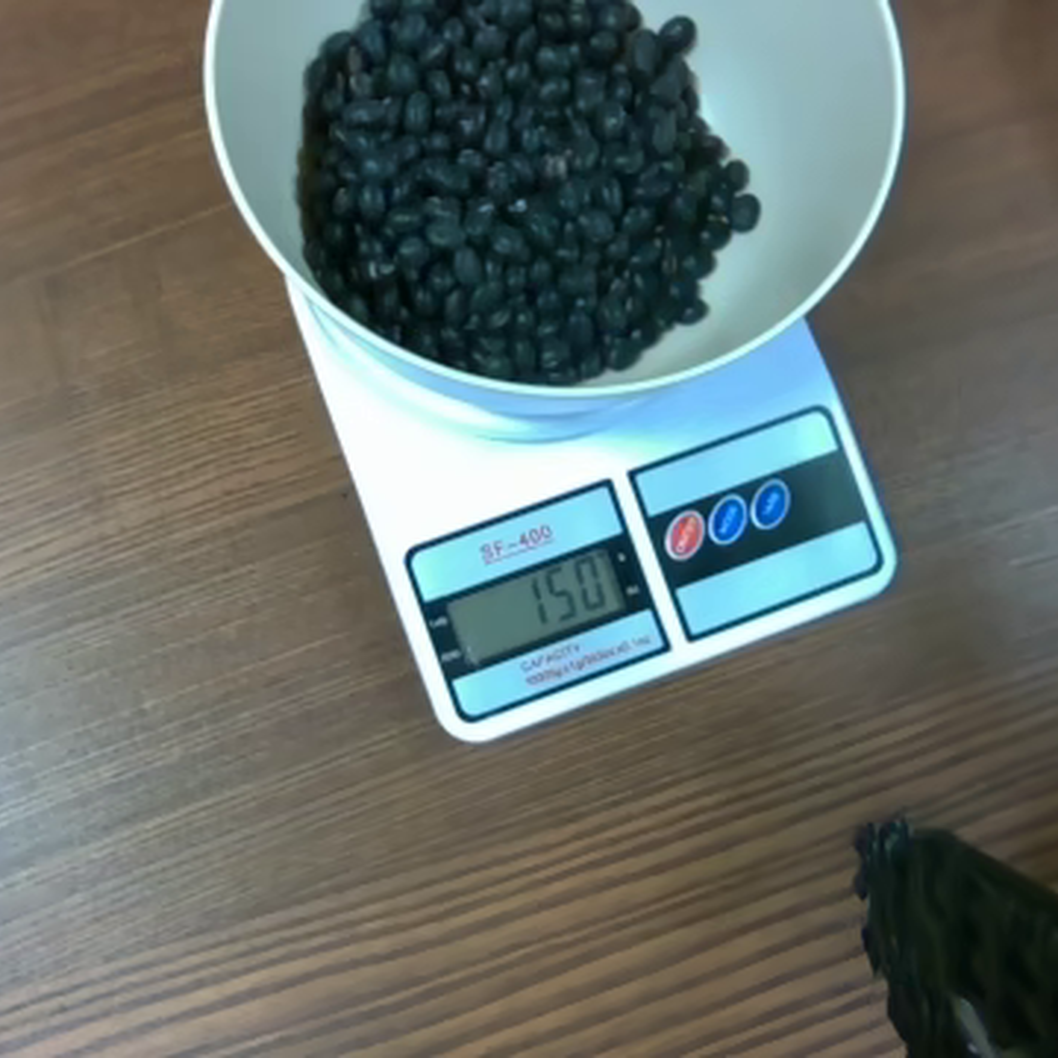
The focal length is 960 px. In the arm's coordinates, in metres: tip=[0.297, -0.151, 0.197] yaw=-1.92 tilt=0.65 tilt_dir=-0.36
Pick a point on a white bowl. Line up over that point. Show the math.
White bowl: pixel (792, 57)
Spot straight below the gripper: (438, 769)
Error right in the image ≈ 0.096 m
Error up in the image ≈ 0.196 m
Image right, in the arm's axes = (cos(yaw), sin(yaw)) = (cos(-1.92), sin(-1.92)) = (-0.342, -0.940)
Image up, in the arm's axes = (-sin(yaw), cos(yaw)) = (0.940, -0.342)
Move = error right * image right + error up * image up = 0.096 * (-0.342, -0.940) + 0.196 * (0.940, -0.342) = (0.151, -0.157) m
Target = tip + move = (0.297, -0.151) + (0.151, -0.157) = (0.448, -0.308) m
Distance to move = sqrt(0.151^2 + (-0.157)^2) = 0.218 m
Lined up before moving (within 0.02 m)? 0.218 >= 0.02, so no
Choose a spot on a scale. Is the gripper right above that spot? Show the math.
Scale: pixel (609, 545)
Spot straight below the gripper: (438, 769)
Error right in the image ≈ 0.052 m
Error up in the image ≈ 0.068 m
Image right, in the arm's axes = (cos(yaw), sin(yaw)) = (cos(-1.92), sin(-1.92)) = (-0.342, -0.940)
Image up, in the arm's axes = (-sin(yaw), cos(yaw)) = (0.940, -0.342)
Move = error right * image right + error up * image up = 0.052 * (-0.342, -0.940) + 0.068 * (0.940, -0.342) = (0.046, -0.072) m
Target = tip + move = (0.297, -0.151) + (0.046, -0.072) = (0.343, -0.223) m
Distance to move = sqrt(0.046^2 + (-0.072)^2) = 0.085 m
Lined up (within 0.02 m)? 0.085 >= 0.02, so no
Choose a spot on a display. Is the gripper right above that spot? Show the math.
Display: pixel (512, 615)
Spot straight below the gripper: (438, 769)
Error right in the image ≈ 0.022 m
Error up in the image ≈ 0.046 m
Image right, in the arm's axes = (cos(yaw), sin(yaw)) = (cos(-1.92), sin(-1.92)) = (-0.342, -0.940)
Image up, in the arm's axes = (-sin(yaw), cos(yaw)) = (0.940, -0.342)
Move = error right * image right + error up * image up = 0.022 * (-0.342, -0.940) + 0.046 * (0.940, -0.342) = (0.036, -0.036) m
Target = tip + move = (0.297, -0.151) + (0.036, -0.036) = (0.333, -0.187) m
Distance to move = sqrt(0.036^2 + (-0.036)^2) = 0.051 m
Lined up (within 0.02 m)? 0.051 >= 0.02, so no
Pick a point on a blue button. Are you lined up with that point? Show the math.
Blue button: pixel (774, 498)
Spot straight below the gripper: (438, 769)
Error right in the image ≈ 0.103 m
Error up in the image ≈ 0.083 m
Image right, in the arm's axes = (cos(yaw), sin(yaw)) = (cos(-1.92), sin(-1.92)) = (-0.342, -0.940)
Image up, in the arm's axes = (-sin(yaw), cos(yaw)) = (0.940, -0.342)
Move = error right * image right + error up * image up = 0.103 * (-0.342, -0.940) + 0.083 * (0.940, -0.342) = (0.043, -0.125) m
Target = tip + move = (0.297, -0.151) + (0.043, -0.125) = (0.340, -0.276) m
Distance to move = sqrt(0.043^2 + (-0.125)^2) = 0.132 m
Lined up (within 0.02 m)? 0.132 >= 0.02, so no
